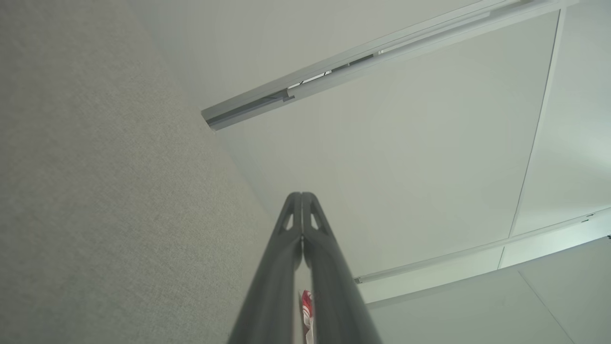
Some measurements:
**I want to know how far the spot at <286, 100> is from the camera. Report lengths in inches. Return JSON.**
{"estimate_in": 26}

**I want to know how far the spot at <198, 269> is from the camera. Report lengths in inches. Return JSON.**
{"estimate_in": 9}

**I want to know how far the spot at <49, 138> is from the camera. Report lengths in inches. Return JSON.**
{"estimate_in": 6}

**I want to know how far the spot at <557, 276> is from the camera. Report lengths in inches. Return JSON.**
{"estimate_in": 44}

**I want to know how far the spot at <112, 167> is from the camera. Report lengths in inches. Return JSON.**
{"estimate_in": 7}

**I want to know how far the spot at <551, 285> is from the camera. Report lengths in inches. Return JSON.**
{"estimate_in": 43}

